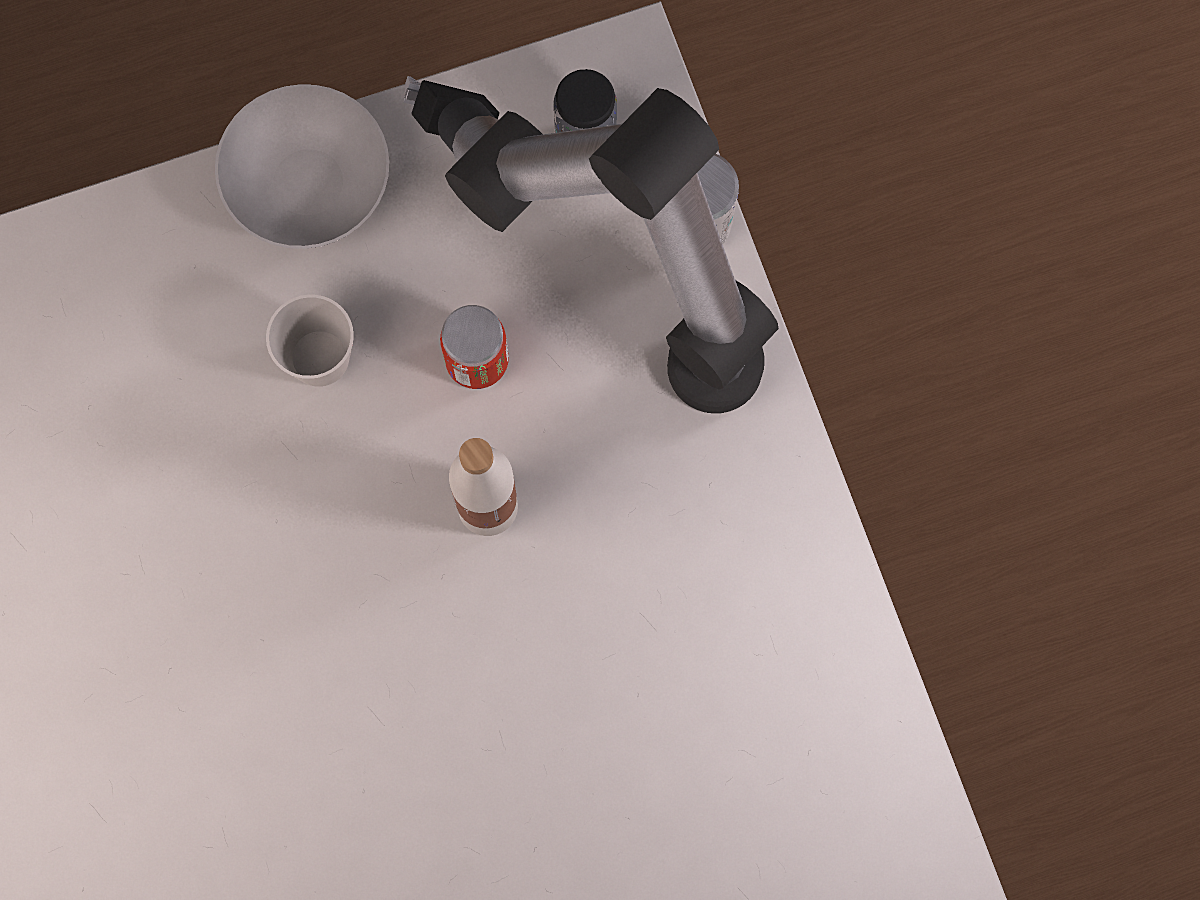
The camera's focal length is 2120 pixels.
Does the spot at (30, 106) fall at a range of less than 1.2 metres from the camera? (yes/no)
No.
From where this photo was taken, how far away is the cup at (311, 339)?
2.15 metres.
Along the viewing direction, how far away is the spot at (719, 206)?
2.07 metres.
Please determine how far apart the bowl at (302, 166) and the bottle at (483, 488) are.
0.46 metres.
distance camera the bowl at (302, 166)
2.19 metres.
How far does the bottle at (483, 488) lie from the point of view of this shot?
1.94 metres.
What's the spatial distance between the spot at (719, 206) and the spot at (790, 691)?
0.48 metres.
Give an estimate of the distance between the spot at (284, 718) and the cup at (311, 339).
0.38 metres.
